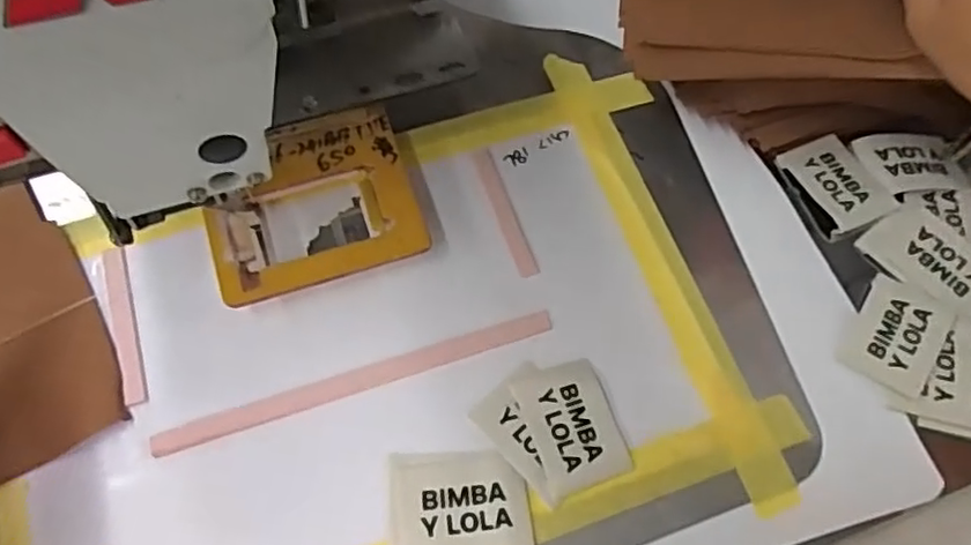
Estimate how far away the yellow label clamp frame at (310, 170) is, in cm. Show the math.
Edges: (207, 234), (409, 174)
Physical span ≈ 10.9 cm
Apparent span = √((409 - 207)² + (234 - 174)²) = 211 px
Focal length ≈ 710 px
Depth = focal length × physical span / apparent span = 710 × 10.9 / 211 = 36.7 cm
